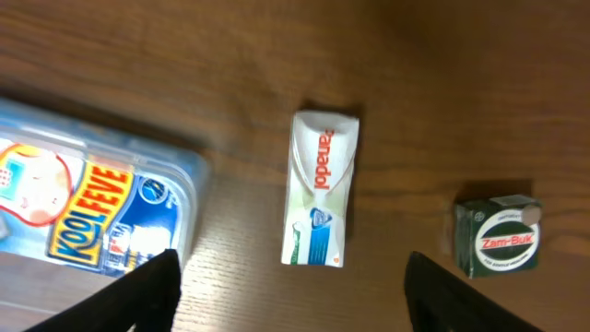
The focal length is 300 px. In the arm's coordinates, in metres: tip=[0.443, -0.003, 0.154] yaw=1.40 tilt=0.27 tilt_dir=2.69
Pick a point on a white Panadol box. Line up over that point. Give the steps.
White Panadol box: at (324, 132)
Spot straight below the gripper: (278, 173)
Offset right in the image ~ 0.033 m
Offset up in the image ~ 0.037 m
Image right, in the arm's axes = (cos(yaw), sin(yaw)) = (cos(1.40), sin(1.40)) = (0.170, 0.985)
Image up, in the arm's axes = (-sin(yaw), cos(yaw)) = (-0.985, 0.170)
Move = offset right * image right + offset up * image up = 0.033 * (0.170, 0.985) + 0.037 * (-0.985, 0.170) = (-0.031, 0.039) m
Target = tip + move = (0.443, -0.003) + (-0.031, 0.039) = (0.412, 0.036) m
Distance to move = sqrt((-0.031)**2 + 0.039**2) = 0.050 m
Lined up to begin with (within 0.02 m)? 0.050 >= 0.02, so no
